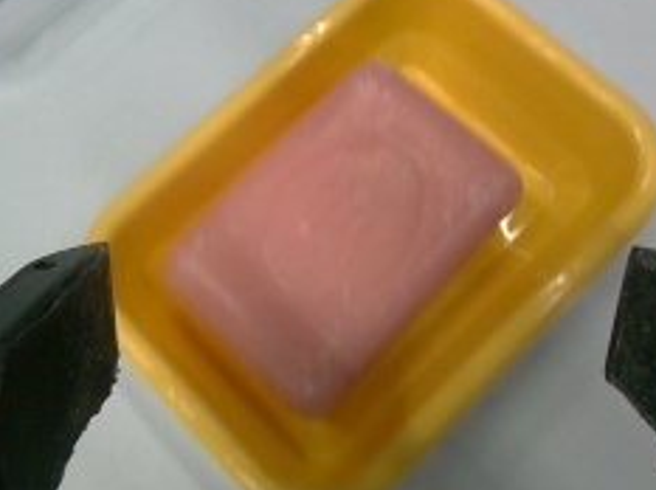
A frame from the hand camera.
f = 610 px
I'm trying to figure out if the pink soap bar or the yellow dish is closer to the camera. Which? The pink soap bar
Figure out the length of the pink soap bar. 7 cm
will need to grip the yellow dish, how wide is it 13 cm
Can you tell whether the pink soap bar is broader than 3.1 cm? Yes
